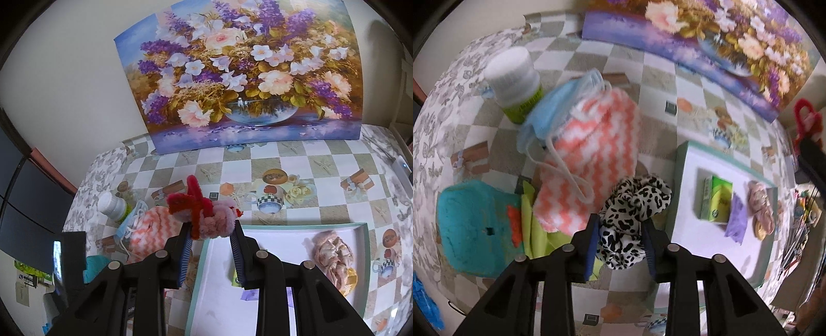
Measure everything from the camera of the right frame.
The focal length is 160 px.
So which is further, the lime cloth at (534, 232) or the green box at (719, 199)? I think the green box.
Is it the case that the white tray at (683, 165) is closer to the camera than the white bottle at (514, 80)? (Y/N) N
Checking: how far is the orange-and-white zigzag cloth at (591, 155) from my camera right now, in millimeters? Approximately 139 mm.
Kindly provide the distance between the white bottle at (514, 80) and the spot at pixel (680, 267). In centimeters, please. About 18.6 cm apart.
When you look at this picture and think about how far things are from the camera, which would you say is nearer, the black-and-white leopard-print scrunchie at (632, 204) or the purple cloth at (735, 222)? Closer: the black-and-white leopard-print scrunchie
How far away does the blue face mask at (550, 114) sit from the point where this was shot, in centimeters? It's 11.8 cm away.
